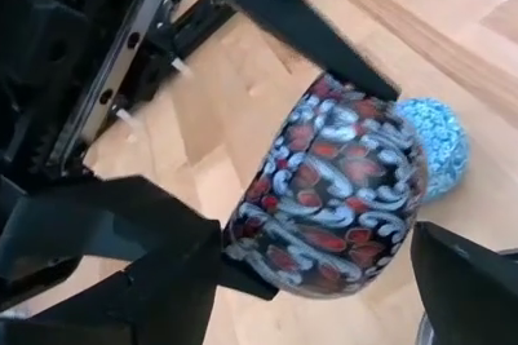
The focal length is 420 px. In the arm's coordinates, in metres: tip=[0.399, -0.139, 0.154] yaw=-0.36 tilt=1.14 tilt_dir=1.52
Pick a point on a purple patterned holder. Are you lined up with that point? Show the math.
Purple patterned holder: at (322, 219)
Where the gripper would land if lowered straight down: (315, 239)
Offset right in the image: about 0.005 m
Offset up in the image: about 0.002 m
Image right, in the arm's axes = (cos(yaw), sin(yaw)) = (cos(-0.36), sin(-0.36)) = (0.936, -0.352)
Image up, in the arm's axes = (-sin(yaw), cos(yaw)) = (0.352, 0.936)
Move = offset right * image right + offset up * image up = 0.005 * (0.936, -0.352) + 0.002 * (0.352, 0.936) = (0.005, 0.000) m
Goal = tip + move = (0.399, -0.139) + (0.005, 0.000) = (0.404, -0.139) m
Distance to move = sqrt(0.005^2 + 0.000^2) = 0.005 m
Lined up (within 0.02 m)? 0.005 < 0.02, so yes
